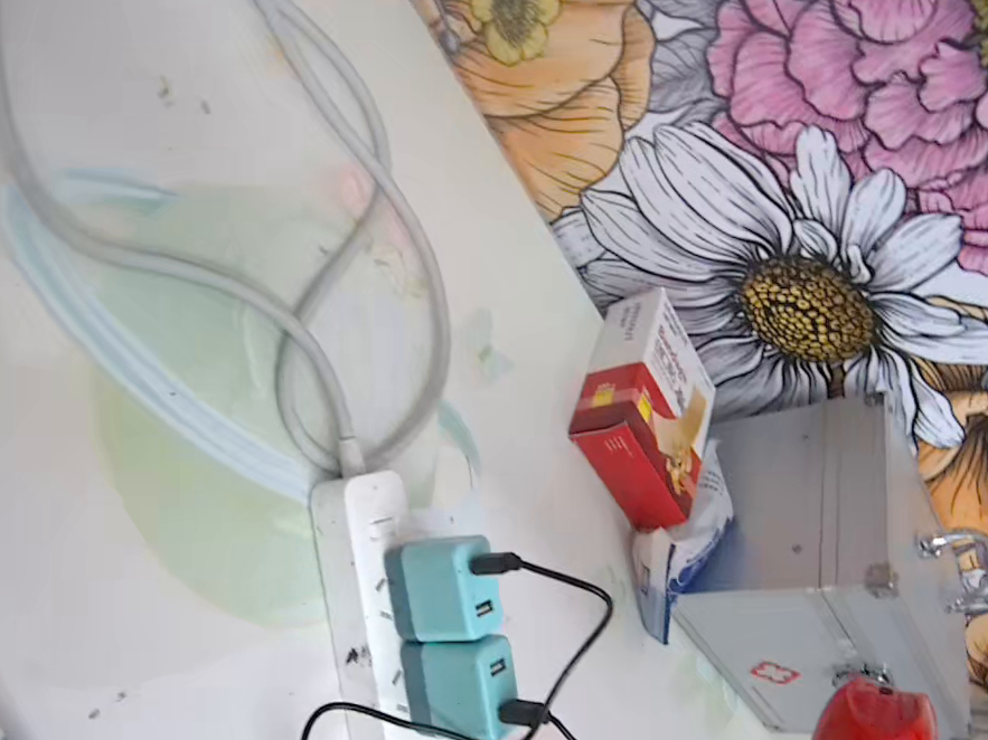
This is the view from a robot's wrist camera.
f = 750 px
Looking through the camera, the white power strip is about three hundred forty-five millimetres away.
Looking through the camera, the teal plug-in adapter at (449, 607) is about three hundred twenty-six millimetres away.
The true width of the teal plug-in adapter at (449, 607) is fifty millimetres.
